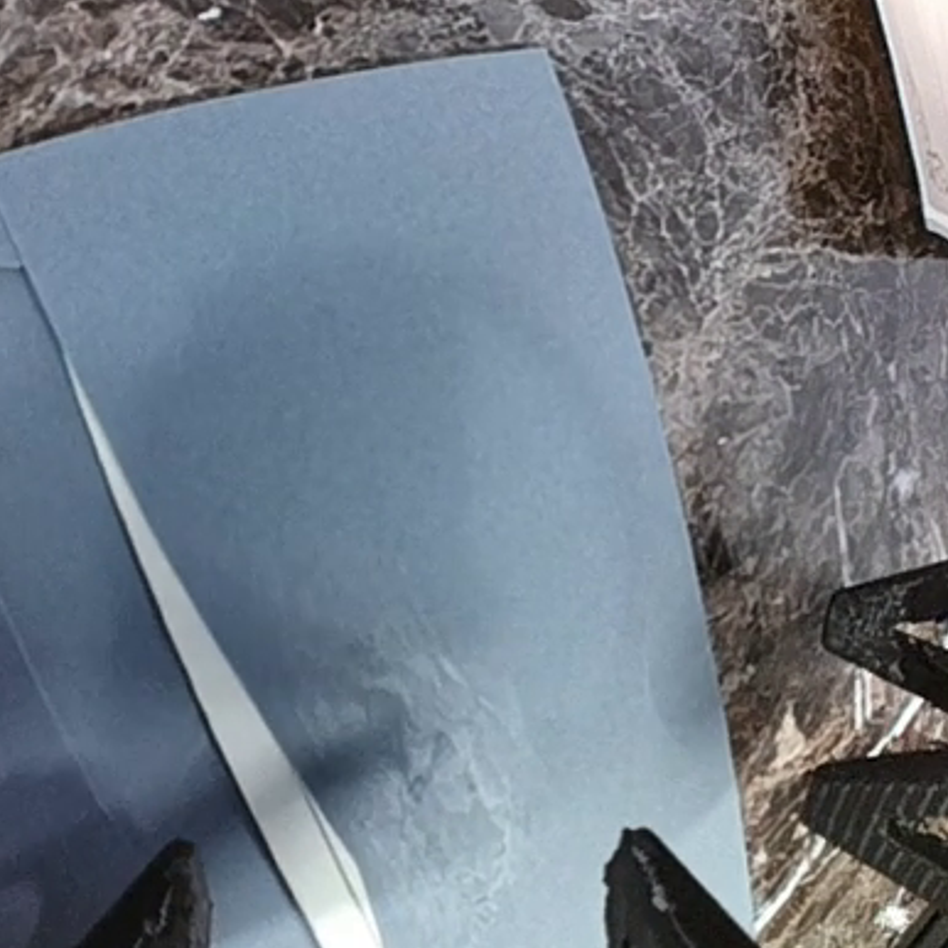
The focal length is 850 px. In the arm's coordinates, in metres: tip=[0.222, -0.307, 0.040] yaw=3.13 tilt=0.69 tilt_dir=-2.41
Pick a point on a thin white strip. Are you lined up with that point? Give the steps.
Thin white strip: at (310, 858)
Where the gripper would land if lowered straight down: (323, 810)
Error right in the picture ≈ -0.002 m
Error up in the picture ≈ -0.008 m
Picture right, in the arm's axes = (cos(yaw), sin(yaw)) = (cos(3.13), sin(3.13)) = (-1.000, 0.012)
Picture up, in the arm's axes = (-sin(yaw), cos(yaw)) = (-0.012, -1.000)
Move = error right · picture right + error up · picture up = -0.002 · (-1.000, 0.012) + (-0.008) · (-0.012, -1.000) = (0.002, 0.008) m
Target = tip + move = (0.222, -0.307) + (0.002, 0.008) = (0.224, -0.299) m
Distance to move = √(0.002² + 0.008²) = 0.008 m
Lined up (within 0.02 m)? 0.008 < 0.02, so yes
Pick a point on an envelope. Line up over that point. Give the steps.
Envelope: at (305, 330)
Where the gripper would land if lowered straight down: (323, 810)
Error right in the picture ≈ -0.001 m
Error up in the picture ≈ 0.068 m
Picture right, in the arm's axes = (cos(yaw), sin(yaw)) = (cos(3.13), sin(3.13)) = (-1.000, 0.012)
Picture up, in the arm's axes = (-sin(yaw), cos(yaw)) = (-0.012, -1.000)
Move = error right · picture right + error up · picture up = -0.001 · (-1.000, 0.012) + 0.068 · (-0.012, -1.000) = (0.000, -0.068) m
Target = tip + move = (0.222, -0.307) + (0.000, -0.068) = (0.222, -0.375) m
Distance to move = √(0.000² + (-0.068)²) = 0.068 m
Lined up already (within 0.02 m)? 0.068 ≥ 0.02, so no
